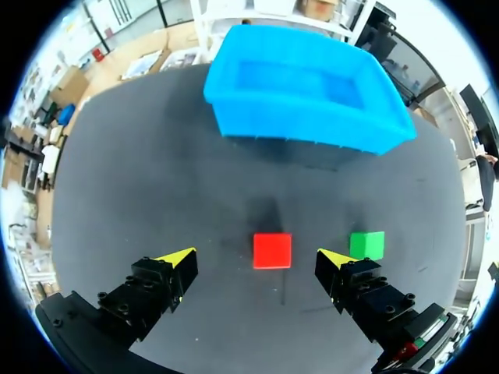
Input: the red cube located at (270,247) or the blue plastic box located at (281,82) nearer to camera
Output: red cube
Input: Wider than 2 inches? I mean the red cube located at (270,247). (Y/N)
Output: N
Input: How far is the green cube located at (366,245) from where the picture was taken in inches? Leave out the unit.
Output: 5.1
